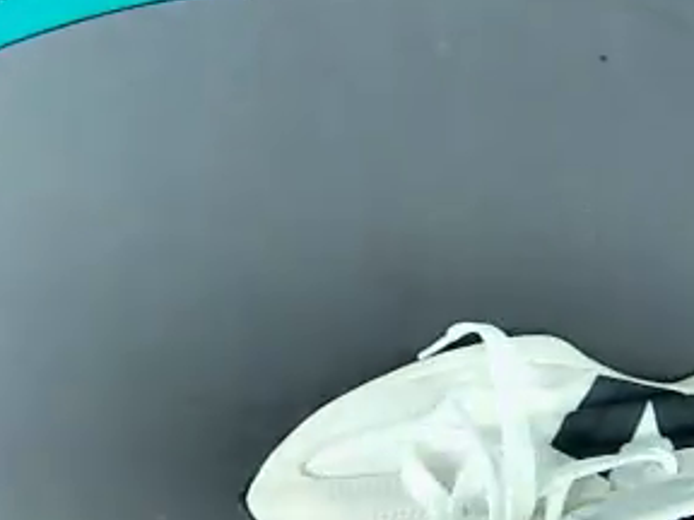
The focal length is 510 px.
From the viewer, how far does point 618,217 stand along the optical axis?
20.8 cm

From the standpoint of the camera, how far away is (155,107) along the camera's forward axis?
242 mm

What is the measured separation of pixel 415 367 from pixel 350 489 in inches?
2.24

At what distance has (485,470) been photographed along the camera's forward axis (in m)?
0.141

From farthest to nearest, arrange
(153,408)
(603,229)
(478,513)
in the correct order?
(153,408)
(603,229)
(478,513)

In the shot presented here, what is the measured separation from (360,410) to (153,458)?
0.121m

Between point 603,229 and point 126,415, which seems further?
point 126,415

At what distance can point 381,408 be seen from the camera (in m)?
0.175

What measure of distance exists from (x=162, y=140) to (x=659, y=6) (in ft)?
0.869

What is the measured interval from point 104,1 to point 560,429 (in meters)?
0.310

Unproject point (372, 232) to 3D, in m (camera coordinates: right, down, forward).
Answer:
(0.011, -0.012, 0.221)

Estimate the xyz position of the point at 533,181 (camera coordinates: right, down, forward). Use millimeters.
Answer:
(81, -37, 214)

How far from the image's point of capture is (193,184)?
0.769 feet

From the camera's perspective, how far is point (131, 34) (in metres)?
0.249

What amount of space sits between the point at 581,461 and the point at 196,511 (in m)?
0.182

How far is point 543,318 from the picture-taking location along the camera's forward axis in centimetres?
20.8

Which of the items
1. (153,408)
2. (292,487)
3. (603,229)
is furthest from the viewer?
(153,408)

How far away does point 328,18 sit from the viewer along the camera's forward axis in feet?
0.768

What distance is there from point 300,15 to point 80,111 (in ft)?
0.419

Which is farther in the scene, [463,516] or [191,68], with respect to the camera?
[191,68]

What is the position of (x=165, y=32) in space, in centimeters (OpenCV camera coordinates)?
(-10.1, -12.6, 24.6)

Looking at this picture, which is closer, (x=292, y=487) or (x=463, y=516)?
(x=463, y=516)

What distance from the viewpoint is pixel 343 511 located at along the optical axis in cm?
15.2
